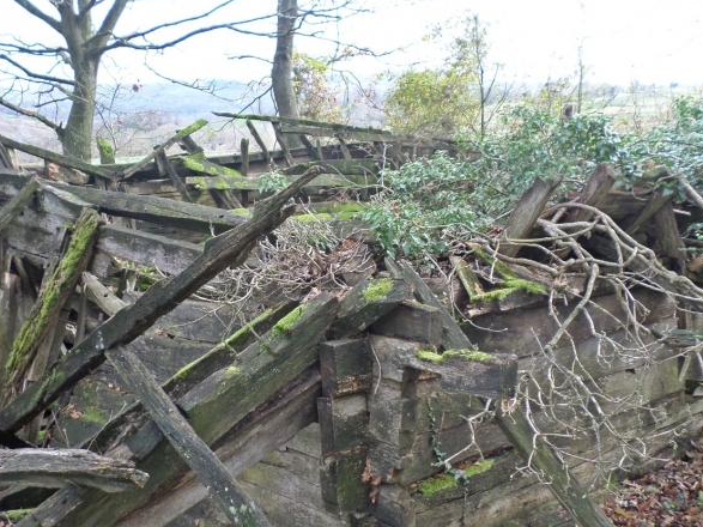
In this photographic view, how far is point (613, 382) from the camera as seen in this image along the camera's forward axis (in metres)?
6.18

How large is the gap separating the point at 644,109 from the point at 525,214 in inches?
487

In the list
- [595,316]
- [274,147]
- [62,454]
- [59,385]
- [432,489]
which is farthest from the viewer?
[274,147]

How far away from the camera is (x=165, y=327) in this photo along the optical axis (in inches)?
208

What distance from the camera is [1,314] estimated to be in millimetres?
6303

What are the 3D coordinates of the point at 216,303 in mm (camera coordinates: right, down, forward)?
(-1019, 301, 4884)

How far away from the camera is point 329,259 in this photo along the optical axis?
15.7 ft

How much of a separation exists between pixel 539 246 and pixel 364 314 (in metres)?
1.82

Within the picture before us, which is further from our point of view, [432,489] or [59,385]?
[432,489]

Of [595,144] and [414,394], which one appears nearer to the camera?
[414,394]

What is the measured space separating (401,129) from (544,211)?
8199mm

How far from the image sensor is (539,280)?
5.18 m

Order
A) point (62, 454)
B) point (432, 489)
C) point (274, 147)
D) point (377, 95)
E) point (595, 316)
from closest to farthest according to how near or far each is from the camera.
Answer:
1. point (62, 454)
2. point (432, 489)
3. point (595, 316)
4. point (274, 147)
5. point (377, 95)

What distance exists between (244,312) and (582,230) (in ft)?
8.99

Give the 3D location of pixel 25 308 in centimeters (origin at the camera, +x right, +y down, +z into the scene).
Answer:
(-340, 47, 668)

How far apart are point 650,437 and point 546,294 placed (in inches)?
85.5

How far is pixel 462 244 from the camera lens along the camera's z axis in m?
5.25

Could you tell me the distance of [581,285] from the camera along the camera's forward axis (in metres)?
5.38

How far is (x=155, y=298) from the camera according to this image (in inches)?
135

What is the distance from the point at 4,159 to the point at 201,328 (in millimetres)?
4293

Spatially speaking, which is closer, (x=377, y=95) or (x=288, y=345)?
(x=288, y=345)

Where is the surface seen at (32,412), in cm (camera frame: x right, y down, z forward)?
(-201, 94, 405)

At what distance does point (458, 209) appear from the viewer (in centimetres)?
537
